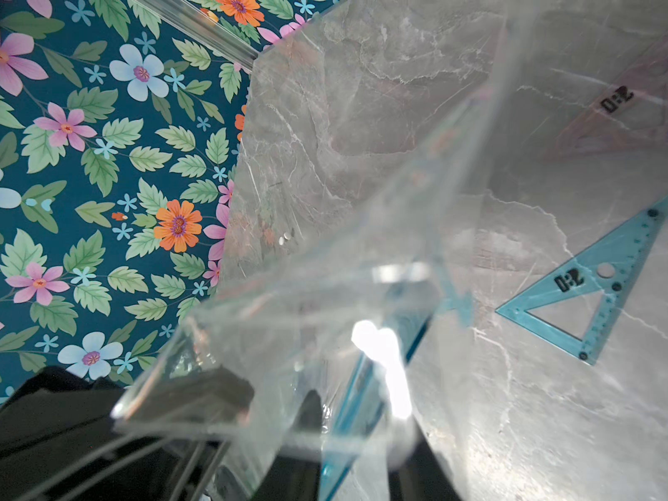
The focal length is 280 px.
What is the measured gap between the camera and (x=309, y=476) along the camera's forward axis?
70 millimetres

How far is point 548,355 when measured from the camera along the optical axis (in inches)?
7.98

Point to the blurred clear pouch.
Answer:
[279, 303]

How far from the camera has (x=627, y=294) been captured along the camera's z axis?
17.6 centimetres

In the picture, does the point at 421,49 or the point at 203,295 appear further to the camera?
the point at 203,295

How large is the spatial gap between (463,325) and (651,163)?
16.5 cm

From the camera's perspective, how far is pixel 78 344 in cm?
55.0

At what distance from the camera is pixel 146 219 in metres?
0.587

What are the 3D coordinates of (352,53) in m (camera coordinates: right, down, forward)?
(0.027, -0.261, 0.392)

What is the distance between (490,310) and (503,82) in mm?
191

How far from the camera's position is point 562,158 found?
0.207 m

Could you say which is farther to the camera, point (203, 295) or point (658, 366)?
point (203, 295)

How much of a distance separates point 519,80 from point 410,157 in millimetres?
112

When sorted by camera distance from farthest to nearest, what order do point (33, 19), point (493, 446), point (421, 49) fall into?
point (33, 19) → point (421, 49) → point (493, 446)

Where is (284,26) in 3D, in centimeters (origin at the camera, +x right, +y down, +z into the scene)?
(-9.4, -40.4, 53.7)

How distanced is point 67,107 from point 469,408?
0.709m

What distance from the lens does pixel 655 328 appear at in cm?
16.6

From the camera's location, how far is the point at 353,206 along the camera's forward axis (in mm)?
358
